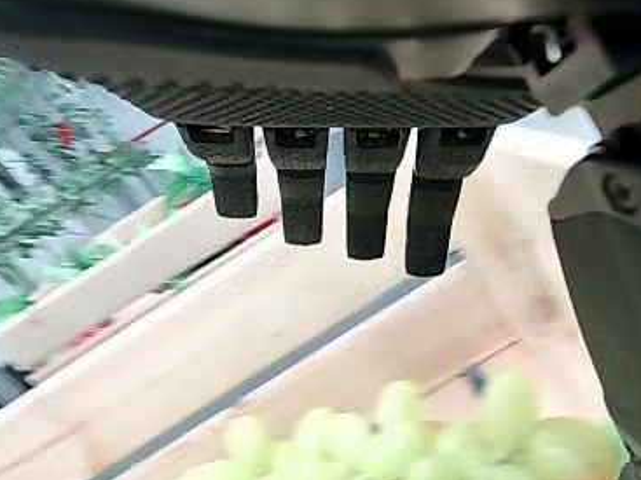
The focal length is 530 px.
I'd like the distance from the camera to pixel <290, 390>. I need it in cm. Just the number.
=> 31.7
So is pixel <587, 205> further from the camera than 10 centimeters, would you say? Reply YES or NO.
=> NO
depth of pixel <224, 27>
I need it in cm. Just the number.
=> 5.5
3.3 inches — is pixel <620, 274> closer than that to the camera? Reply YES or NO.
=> YES
